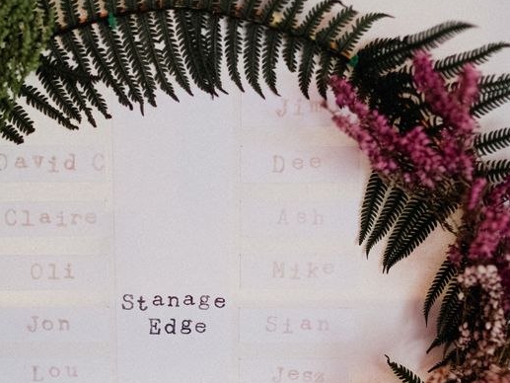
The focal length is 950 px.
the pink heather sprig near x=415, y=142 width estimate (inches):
2.1
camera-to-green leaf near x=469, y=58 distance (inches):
15.7
